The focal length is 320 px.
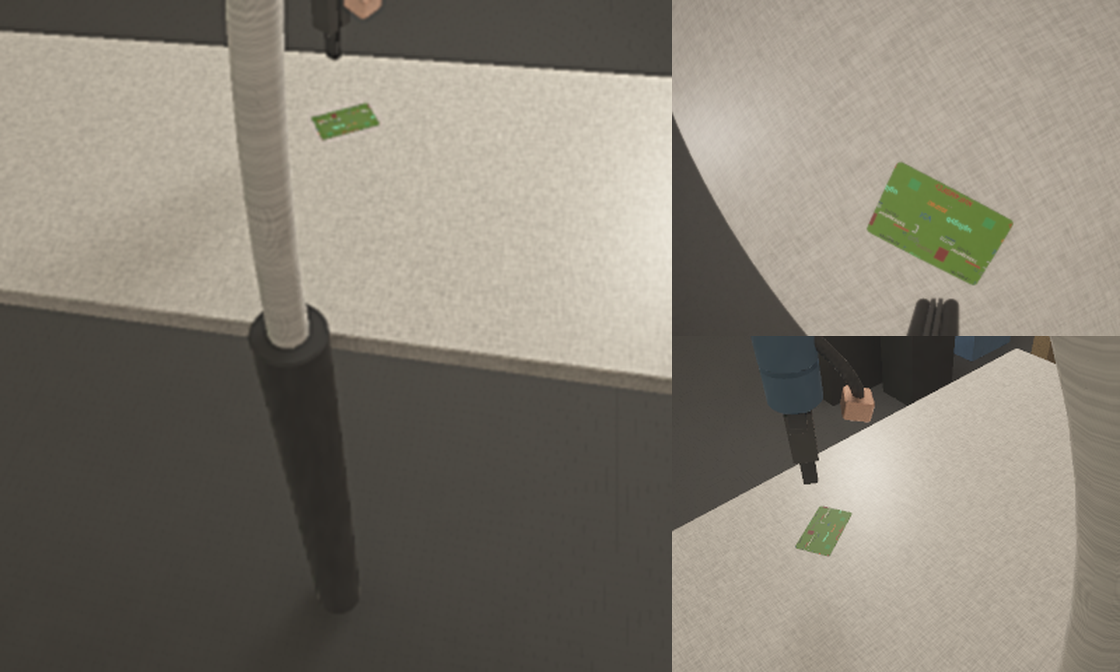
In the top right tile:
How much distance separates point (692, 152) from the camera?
249 millimetres

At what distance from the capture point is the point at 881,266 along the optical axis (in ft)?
0.722

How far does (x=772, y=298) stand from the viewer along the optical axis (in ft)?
4.341

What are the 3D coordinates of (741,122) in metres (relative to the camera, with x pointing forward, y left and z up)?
(0.233, 0.121, 0.039)

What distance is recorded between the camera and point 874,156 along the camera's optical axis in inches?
8.36

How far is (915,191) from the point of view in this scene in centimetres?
20.8

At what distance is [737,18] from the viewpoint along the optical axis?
0.226 metres

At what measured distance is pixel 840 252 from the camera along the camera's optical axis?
0.226m

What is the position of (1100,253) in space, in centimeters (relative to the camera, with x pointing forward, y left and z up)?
(18.4, -14.1, -5.6)

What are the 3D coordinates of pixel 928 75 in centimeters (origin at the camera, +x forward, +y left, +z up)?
(19.9, -1.9, 5.9)

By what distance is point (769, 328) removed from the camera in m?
1.356

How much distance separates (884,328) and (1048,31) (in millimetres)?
244

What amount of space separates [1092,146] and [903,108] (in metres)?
0.125

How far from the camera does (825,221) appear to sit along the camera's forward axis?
0.741ft
